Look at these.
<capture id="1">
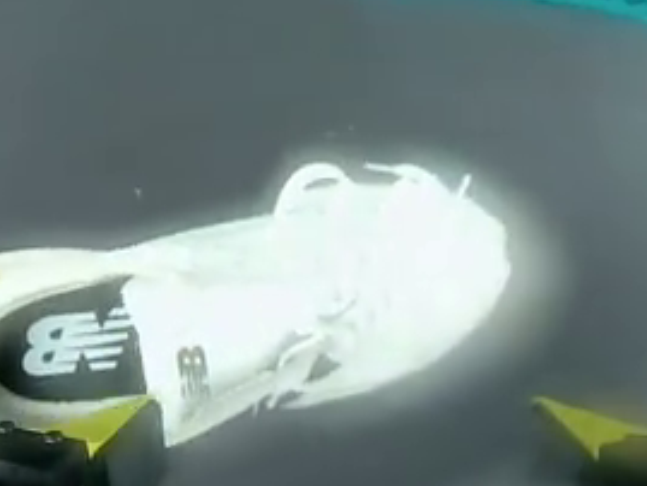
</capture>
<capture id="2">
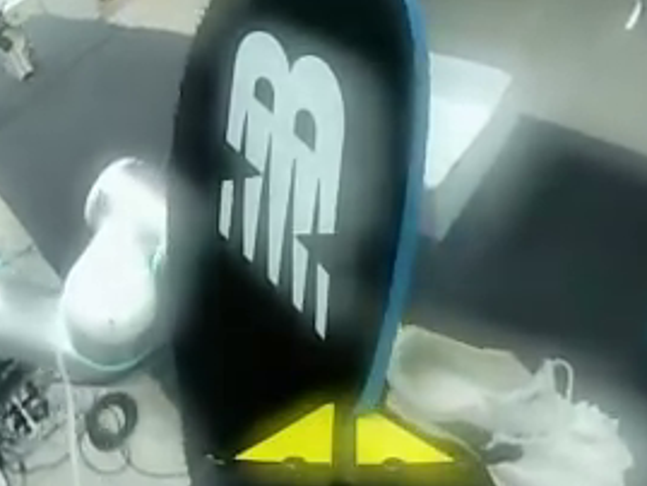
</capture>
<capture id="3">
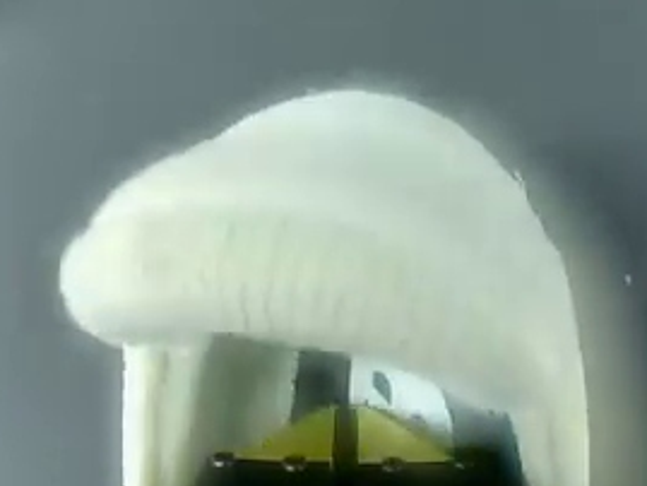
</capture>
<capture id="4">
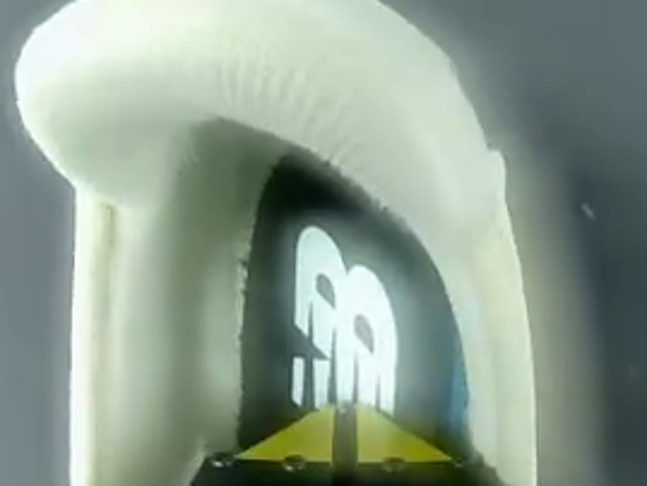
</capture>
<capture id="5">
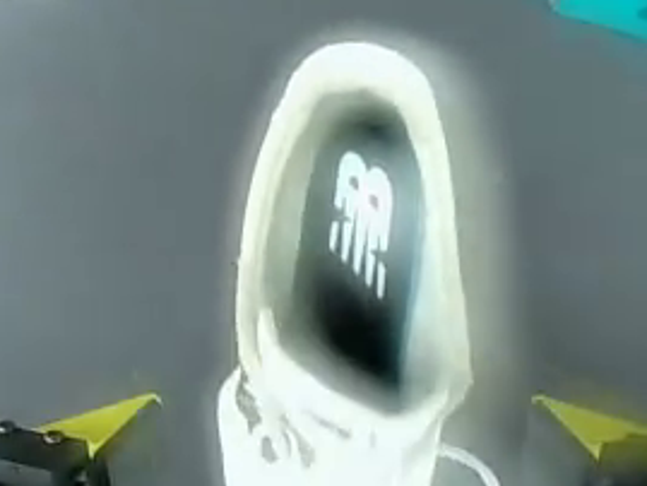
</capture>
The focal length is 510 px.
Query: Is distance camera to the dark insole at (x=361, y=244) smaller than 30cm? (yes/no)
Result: yes
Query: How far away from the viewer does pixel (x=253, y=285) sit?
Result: about 17.4cm
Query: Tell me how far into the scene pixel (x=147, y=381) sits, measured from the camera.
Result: about 26.9cm
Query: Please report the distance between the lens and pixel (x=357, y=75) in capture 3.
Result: about 14.8cm
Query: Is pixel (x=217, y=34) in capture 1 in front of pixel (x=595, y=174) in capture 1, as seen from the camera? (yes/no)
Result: yes
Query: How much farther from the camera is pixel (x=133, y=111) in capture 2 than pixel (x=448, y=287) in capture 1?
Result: 89.9cm
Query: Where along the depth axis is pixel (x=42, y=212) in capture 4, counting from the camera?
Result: about 16.9cm
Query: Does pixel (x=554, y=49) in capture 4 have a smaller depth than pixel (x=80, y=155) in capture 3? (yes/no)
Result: yes
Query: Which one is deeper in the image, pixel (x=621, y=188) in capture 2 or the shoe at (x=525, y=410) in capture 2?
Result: pixel (x=621, y=188) in capture 2
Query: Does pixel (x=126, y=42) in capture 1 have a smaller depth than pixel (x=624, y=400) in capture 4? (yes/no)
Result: no
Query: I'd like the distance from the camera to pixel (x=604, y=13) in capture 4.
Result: about 13.5cm
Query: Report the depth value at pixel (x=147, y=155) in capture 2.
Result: about 100.3cm
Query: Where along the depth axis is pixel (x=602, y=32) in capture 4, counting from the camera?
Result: about 13.6cm
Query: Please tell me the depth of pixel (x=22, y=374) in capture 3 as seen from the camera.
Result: about 17.0cm
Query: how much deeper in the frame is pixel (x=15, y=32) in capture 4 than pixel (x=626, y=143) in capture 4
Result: about 3.1cm
